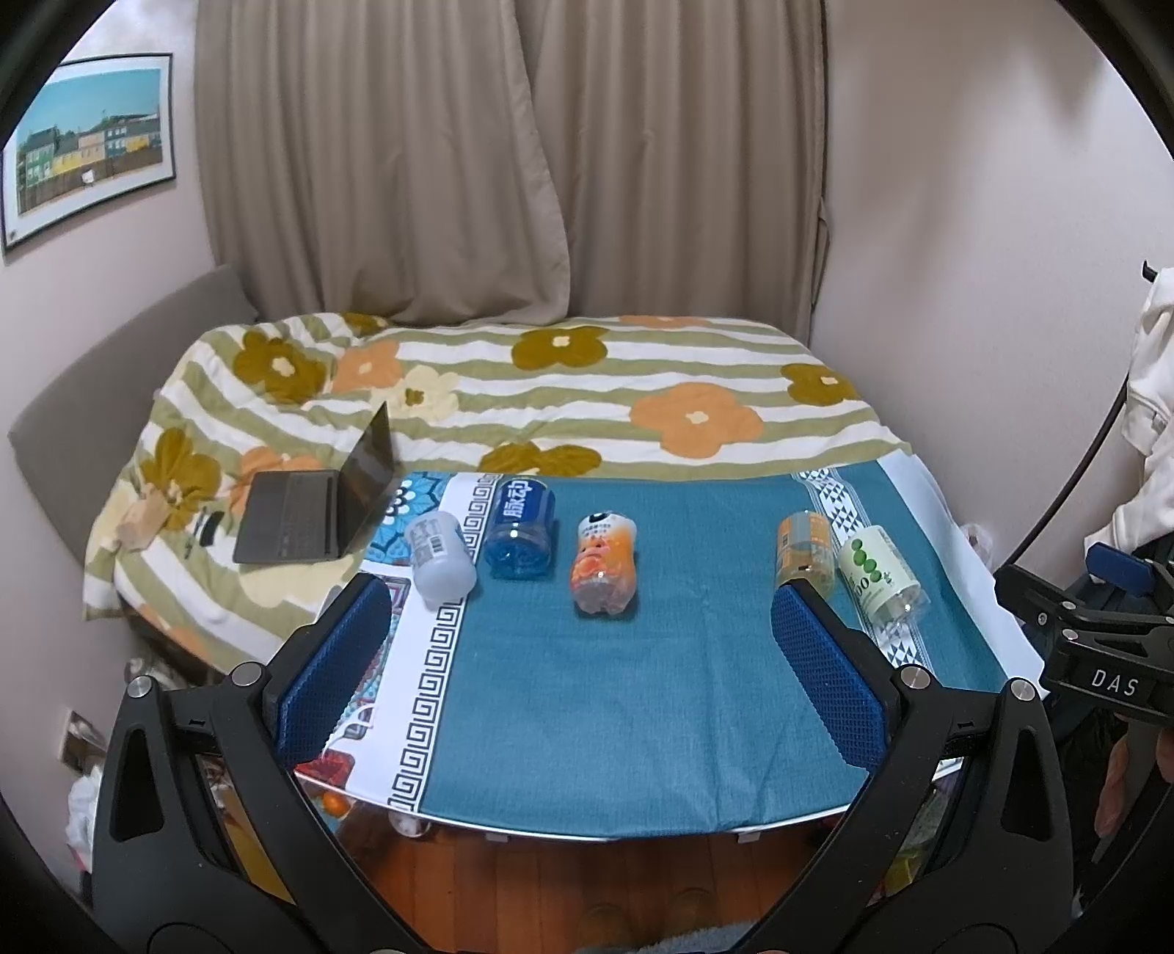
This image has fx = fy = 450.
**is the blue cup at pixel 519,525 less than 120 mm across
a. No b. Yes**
b

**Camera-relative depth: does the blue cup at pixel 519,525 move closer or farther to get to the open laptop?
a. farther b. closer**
a

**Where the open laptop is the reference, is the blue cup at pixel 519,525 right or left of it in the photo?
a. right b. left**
a

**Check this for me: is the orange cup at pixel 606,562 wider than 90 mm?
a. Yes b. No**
b

